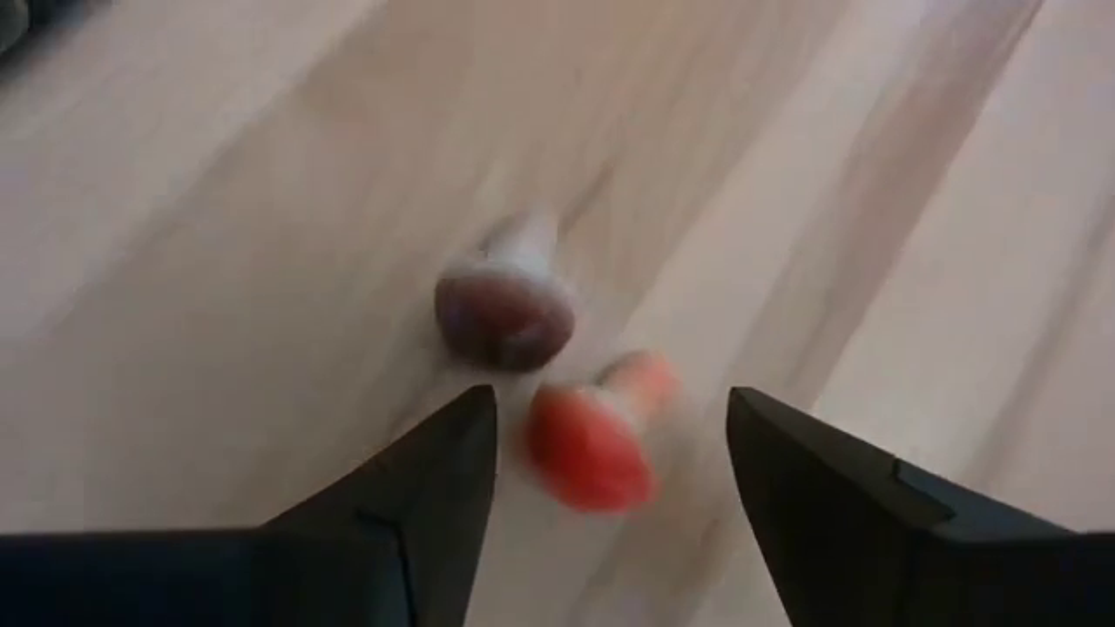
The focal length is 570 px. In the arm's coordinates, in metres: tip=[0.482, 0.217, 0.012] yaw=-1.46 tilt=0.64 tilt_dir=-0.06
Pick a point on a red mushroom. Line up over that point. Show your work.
Red mushroom: at (589, 418)
Where the gripper would land: (617, 413)
Gap right in the image ≈ -0.008 m
Gap up in the image ≈ -0.002 m
Image right, in the arm's axes = (cos(yaw), sin(yaw)) = (cos(-1.46), sin(-1.46)) = (0.111, -0.994)
Image up, in the arm's axes = (-sin(yaw), cos(yaw)) = (0.994, 0.111)
Move = gap right · image right + gap up · image up = -0.008 · (0.111, -0.994) + (-0.002) · (0.994, 0.111) = (-0.003, 0.008) m
Target = tip + move = (0.482, 0.217) + (-0.003, 0.008) = (0.479, 0.225) m
Length of the move = √((-0.003)² + 0.008²) = 0.009 m
Lined up before moving (within 0.02 m)? 0.009 < 0.02, so yes
